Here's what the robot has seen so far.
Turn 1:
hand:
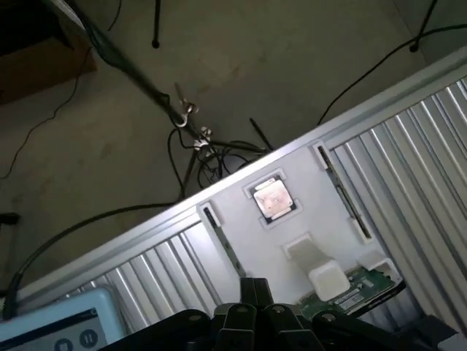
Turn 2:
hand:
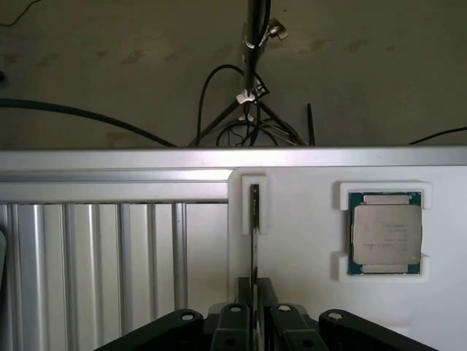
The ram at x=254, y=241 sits 7.4 inches from the camera.
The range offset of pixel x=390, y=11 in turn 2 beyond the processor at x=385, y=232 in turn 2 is 33.5 inches.
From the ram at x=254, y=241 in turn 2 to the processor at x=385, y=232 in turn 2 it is 3.2 inches.
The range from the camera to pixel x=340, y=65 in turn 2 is 40.5 inches.
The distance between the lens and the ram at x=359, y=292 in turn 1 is 13.0 inches.
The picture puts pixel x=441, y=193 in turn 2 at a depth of 7.4 inches.
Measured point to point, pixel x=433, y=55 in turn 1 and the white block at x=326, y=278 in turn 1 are 54.4 inches apart.
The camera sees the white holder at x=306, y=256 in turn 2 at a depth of 7.6 inches.
